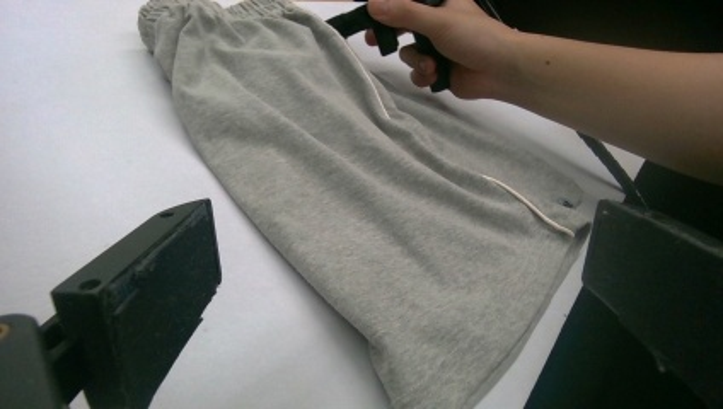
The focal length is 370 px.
### When you look at this photo, can you tell me which of the two, the point at (408, 31) or the shorts near (367, 196), is positioned farther away from the camera that took it?
point at (408, 31)

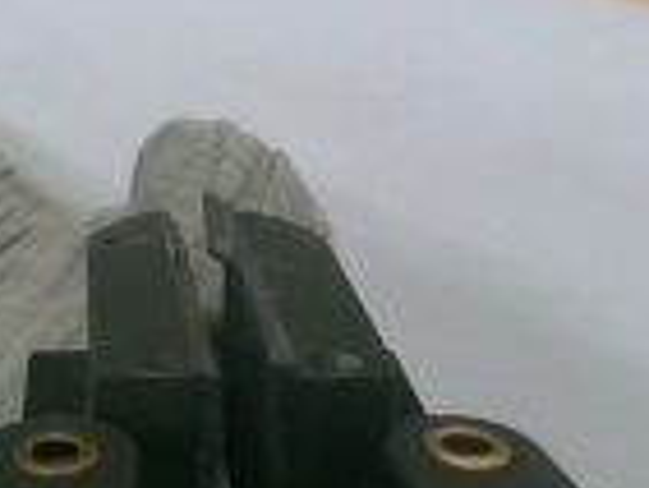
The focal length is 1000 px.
### When you look at this photo, can you tell me which of the two, the point at (121, 352) or the point at (375, 209), is positioned farther away from the camera that took it?
point at (375, 209)

